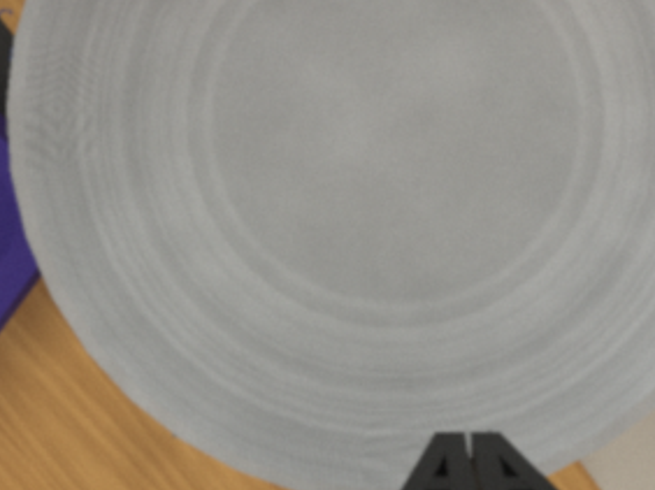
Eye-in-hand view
Question: What's the camera depth reading for the bowl located at <396, 110>? Answer in a sentence.
Answer: Measured from the camera, the bowl located at <396, 110> is 7.8 inches away.

Question: Camera distance of point <184, 212>? Answer in a sentence.
Answer: The estimated depth of point <184, 212> from the camera is 7.9 inches.

Question: What's the depth to point <544, 228>? Answer in a sentence.
Answer: In this image, the depth of point <544, 228> is roughly 7.9 inches.

Question: Guess how far point <342, 82> is from the lens. Answer in a sentence.
Answer: In this image, the depth of point <342, 82> is roughly 7.8 inches.

